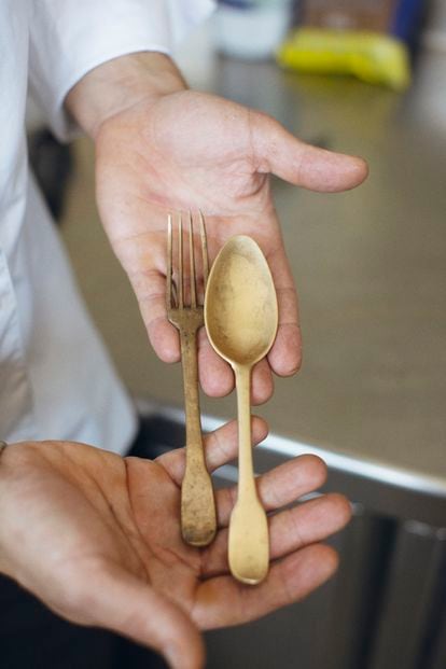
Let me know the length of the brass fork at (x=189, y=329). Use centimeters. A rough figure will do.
My estimate is 17 cm.
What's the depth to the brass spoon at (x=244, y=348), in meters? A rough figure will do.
Maybe 0.68 m.
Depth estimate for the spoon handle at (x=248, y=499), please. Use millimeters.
Depth: 621 mm.
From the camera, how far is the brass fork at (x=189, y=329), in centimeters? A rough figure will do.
Looks like 68 cm.
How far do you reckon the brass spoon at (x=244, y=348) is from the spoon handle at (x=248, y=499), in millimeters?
approx 92 mm
